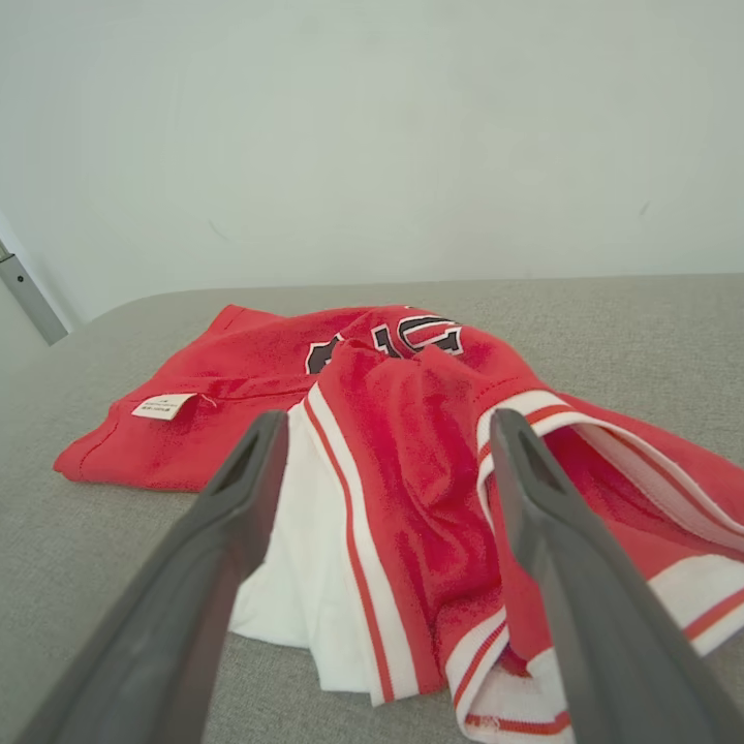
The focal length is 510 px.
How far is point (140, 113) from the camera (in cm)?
65.4
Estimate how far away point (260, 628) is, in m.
0.20
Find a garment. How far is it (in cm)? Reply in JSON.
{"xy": [390, 575], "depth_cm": 17.6}
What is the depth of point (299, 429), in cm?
24.3
